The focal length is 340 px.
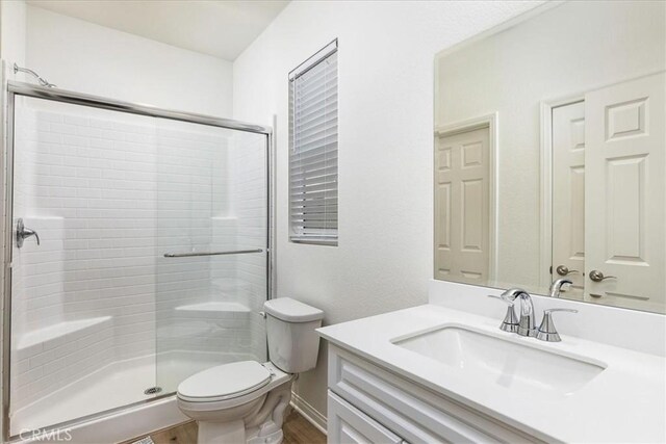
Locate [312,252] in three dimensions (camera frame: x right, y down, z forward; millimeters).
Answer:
(-123, 182, 2064)

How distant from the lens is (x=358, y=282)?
67.6 inches

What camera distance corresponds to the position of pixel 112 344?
2.52 metres

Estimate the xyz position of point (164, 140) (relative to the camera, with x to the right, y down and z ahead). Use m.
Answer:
(-1.07, -0.52, 2.18)

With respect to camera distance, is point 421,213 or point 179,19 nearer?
point 421,213

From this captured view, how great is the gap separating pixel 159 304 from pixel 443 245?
177 cm

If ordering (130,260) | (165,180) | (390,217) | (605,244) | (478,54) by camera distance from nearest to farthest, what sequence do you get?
(605,244) < (478,54) < (390,217) < (165,180) < (130,260)

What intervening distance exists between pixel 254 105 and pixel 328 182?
4.04ft

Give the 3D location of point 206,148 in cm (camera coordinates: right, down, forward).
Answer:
(-84, -49, 226)

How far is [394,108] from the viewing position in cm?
152

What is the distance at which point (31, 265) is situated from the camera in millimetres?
2154

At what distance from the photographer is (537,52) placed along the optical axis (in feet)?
3.49

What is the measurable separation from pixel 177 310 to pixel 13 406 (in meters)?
0.84

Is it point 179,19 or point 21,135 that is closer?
point 21,135

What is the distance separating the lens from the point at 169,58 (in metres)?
2.90

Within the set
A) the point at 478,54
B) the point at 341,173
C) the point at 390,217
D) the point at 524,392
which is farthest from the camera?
the point at 341,173

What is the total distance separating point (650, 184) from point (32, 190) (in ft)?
10.1

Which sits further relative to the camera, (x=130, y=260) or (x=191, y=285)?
(x=130, y=260)

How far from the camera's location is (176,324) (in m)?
2.13

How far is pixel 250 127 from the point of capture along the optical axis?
2.37m

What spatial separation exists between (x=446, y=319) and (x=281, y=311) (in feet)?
3.33

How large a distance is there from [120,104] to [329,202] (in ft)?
4.27

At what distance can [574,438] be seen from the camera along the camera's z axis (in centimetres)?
51
